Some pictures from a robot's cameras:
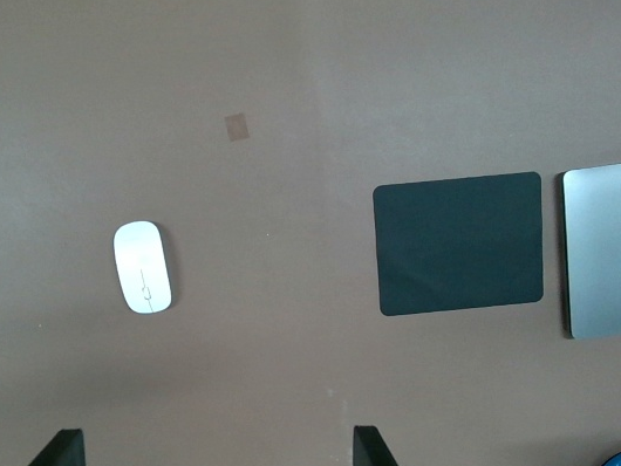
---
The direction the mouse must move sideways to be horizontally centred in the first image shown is right.
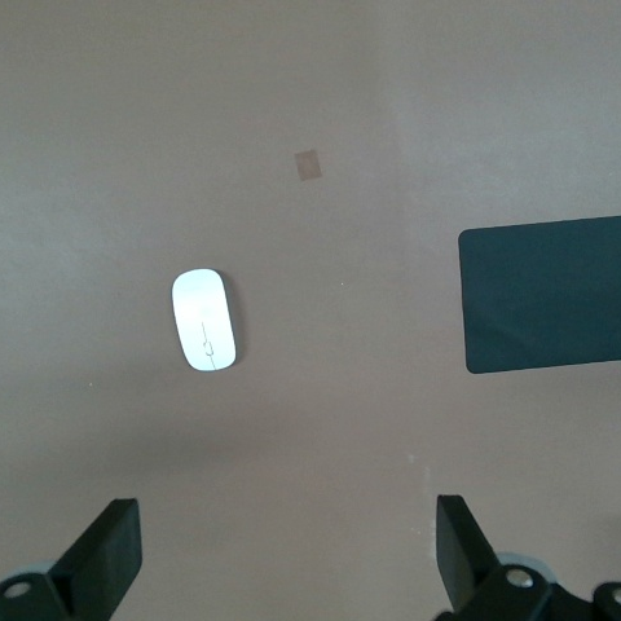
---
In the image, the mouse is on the left.
